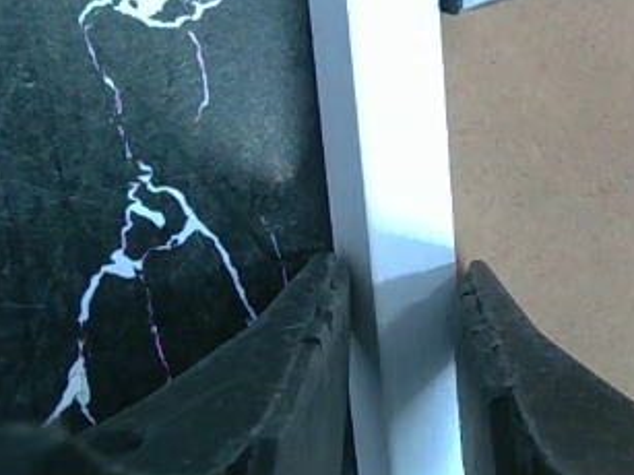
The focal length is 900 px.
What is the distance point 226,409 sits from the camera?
0.087m

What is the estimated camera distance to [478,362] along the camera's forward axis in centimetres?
9.7

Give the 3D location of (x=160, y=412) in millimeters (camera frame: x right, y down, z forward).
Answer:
(-14, 16, 87)

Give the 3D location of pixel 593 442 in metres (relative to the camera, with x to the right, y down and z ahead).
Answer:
(0.023, 0.017, 0.074)

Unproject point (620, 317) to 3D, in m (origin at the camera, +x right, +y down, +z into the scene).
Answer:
(0.060, 0.016, 0.173)

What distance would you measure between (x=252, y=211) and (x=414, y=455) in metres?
0.051

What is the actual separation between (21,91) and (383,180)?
0.175 ft

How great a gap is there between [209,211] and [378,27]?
0.038m

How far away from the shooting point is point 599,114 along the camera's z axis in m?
0.158

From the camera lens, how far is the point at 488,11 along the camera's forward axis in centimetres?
14.4

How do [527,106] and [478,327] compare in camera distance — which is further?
[527,106]

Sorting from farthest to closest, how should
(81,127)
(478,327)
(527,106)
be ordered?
(527,106) → (81,127) → (478,327)

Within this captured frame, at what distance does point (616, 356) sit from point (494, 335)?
0.081m

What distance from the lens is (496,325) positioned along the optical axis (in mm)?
109

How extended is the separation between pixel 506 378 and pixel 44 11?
0.079m

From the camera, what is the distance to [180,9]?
0.131 m

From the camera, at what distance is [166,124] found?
13.5 centimetres

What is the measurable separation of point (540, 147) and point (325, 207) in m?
0.040

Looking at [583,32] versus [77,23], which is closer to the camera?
[77,23]

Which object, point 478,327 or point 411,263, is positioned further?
point 411,263

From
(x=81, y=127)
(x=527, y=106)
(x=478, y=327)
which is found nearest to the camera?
(x=478, y=327)

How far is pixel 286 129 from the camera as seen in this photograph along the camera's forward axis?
14.2 centimetres

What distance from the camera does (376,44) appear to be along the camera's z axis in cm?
13.3
